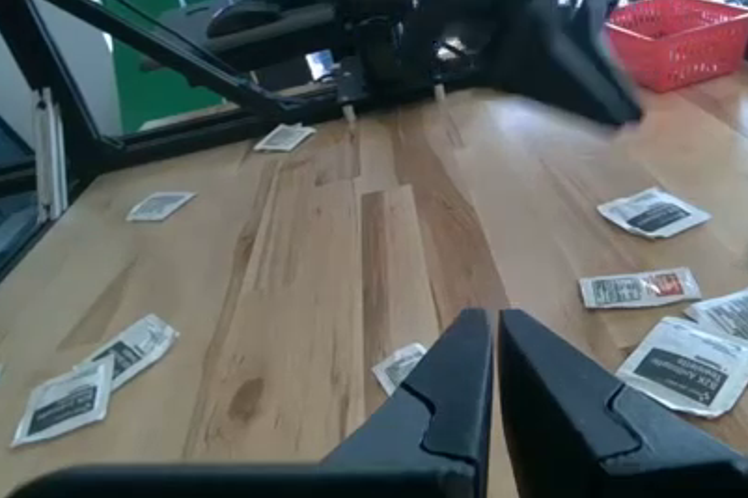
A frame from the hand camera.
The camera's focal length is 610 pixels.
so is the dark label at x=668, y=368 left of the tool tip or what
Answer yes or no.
no
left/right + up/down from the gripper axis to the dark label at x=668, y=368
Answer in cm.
right by 9.5 cm and down by 10.6 cm
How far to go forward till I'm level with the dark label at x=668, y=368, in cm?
14.8 cm
